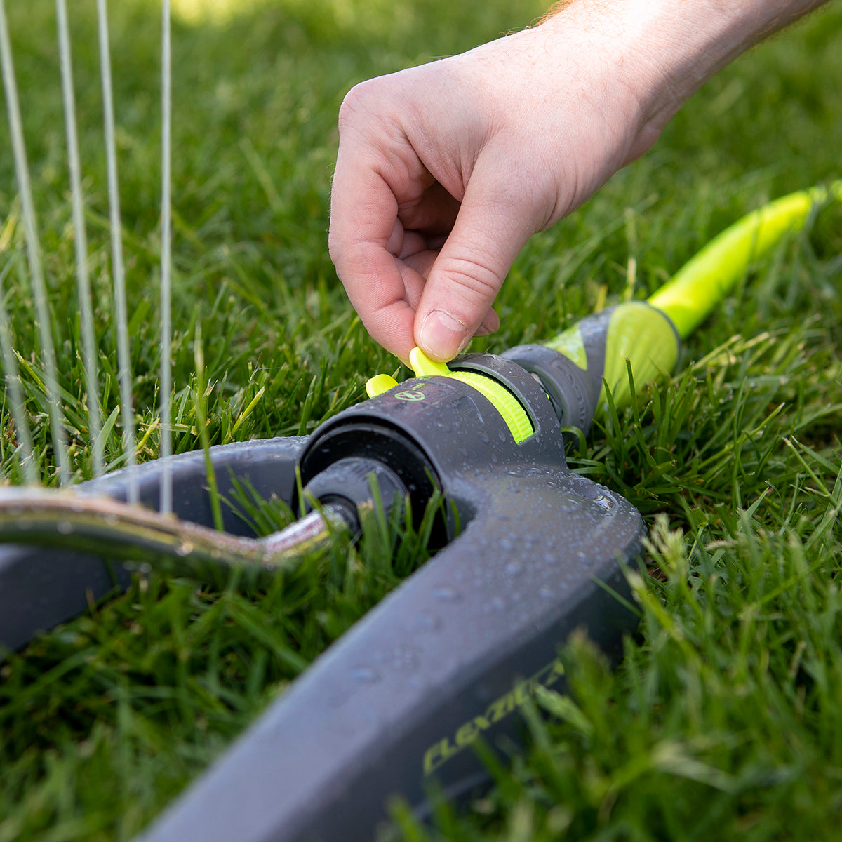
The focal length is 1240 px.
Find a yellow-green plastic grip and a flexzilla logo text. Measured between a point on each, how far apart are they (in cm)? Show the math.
Yellow-green plastic grip: pixel (636, 349), depth ~ 46.0 cm
Flexzilla logo text: pixel (489, 716), depth ~ 30.9 cm
Offset in the image plane ~ 11.9 cm
Depth offset = 46.0 - 30.9 = 15.1 cm
Distance = sqrt(offset in the image plane**2 + depth offset**2) = sqrt(11.9**2 + 15.1**2) = 19.2 cm
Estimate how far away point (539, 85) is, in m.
0.41
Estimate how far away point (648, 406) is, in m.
0.44
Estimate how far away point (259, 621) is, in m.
0.33
